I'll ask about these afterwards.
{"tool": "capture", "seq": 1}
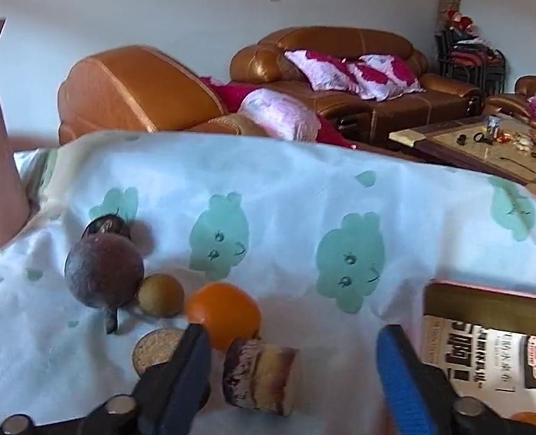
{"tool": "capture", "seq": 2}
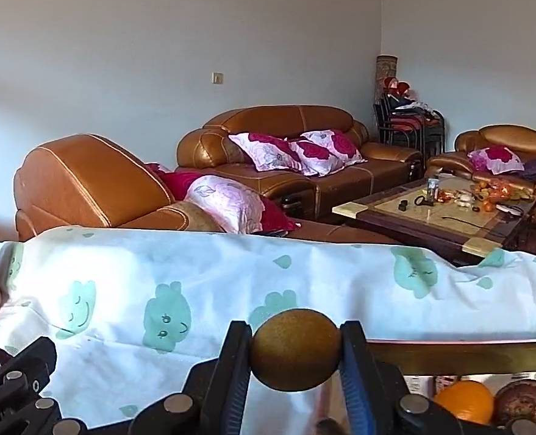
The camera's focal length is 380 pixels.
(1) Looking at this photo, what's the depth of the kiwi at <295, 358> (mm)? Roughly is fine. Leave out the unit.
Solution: 105
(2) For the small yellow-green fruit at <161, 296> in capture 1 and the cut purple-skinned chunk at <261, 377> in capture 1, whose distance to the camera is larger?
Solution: small yellow-green fruit
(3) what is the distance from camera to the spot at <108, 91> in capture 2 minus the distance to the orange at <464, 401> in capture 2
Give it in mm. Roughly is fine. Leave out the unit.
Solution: 2046
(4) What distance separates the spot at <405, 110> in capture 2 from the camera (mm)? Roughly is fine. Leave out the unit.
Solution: 3866
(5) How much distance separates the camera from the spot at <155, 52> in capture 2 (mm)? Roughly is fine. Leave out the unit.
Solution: 2387
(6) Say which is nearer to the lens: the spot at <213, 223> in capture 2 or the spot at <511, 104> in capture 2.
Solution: spot at <213, 223> in capture 2
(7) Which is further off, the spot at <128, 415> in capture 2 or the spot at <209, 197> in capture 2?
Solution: spot at <209, 197> in capture 2
